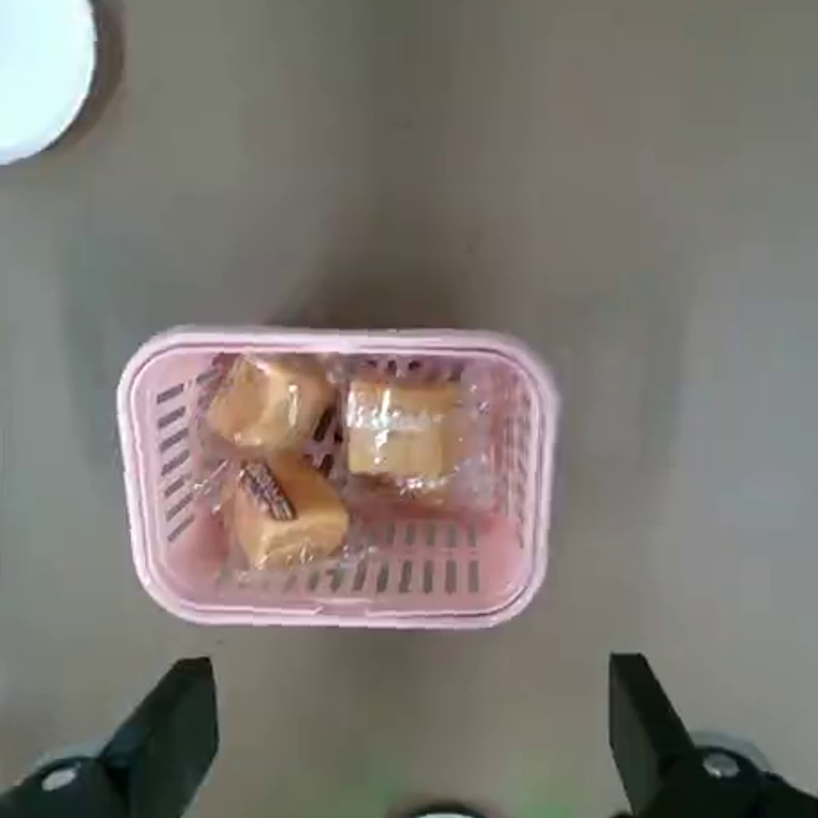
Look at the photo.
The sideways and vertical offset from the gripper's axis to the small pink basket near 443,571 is 2 millimetres left and 106 millimetres down.
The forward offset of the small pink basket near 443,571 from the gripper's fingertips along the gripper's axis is 366 millimetres.
